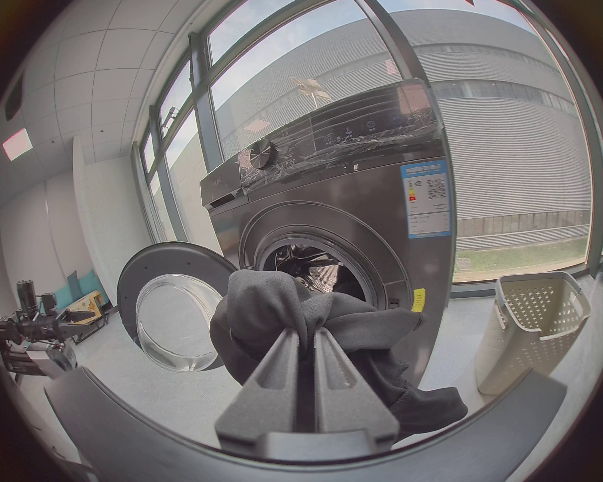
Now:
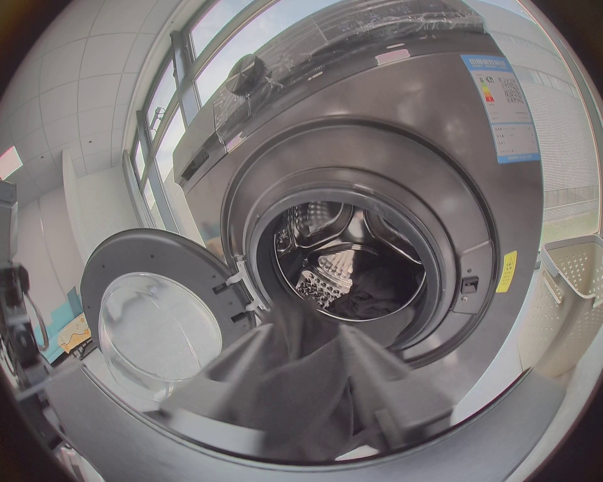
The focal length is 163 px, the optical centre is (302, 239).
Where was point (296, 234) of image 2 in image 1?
[293, 248]
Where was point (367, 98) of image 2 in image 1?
[334, 194]
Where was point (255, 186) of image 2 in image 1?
[266, 227]
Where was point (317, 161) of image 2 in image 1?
[304, 222]
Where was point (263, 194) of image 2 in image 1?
[271, 232]
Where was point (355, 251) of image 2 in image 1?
[339, 266]
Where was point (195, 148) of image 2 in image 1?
[223, 190]
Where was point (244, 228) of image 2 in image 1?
[256, 250]
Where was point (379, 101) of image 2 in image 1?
[340, 197]
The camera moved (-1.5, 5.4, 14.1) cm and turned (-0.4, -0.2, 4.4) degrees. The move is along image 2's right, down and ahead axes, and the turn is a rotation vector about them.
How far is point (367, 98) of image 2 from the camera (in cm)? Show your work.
In image 1: (334, 194)
Lens distortion: too large to triangulate
Estimated depth ≈ 11.8 cm
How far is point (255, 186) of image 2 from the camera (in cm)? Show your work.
In image 1: (266, 227)
Lens distortion: small
Without the rotation = (266, 227) rotated by (0.4, 0.2, -4.4) degrees = (266, 229)
Disparity in y = 229 - 186 = 43 px
Pixels from centre = 229 - 239 = -10 px
Depth = (focal length · move down - pixels from centre · move ahead) / disparity = (163 · 5.4 - (-10) · 14.1) / 43 = (880.2 - (-141)) / 43 = 1021.2 / 43 = 23.7 cm
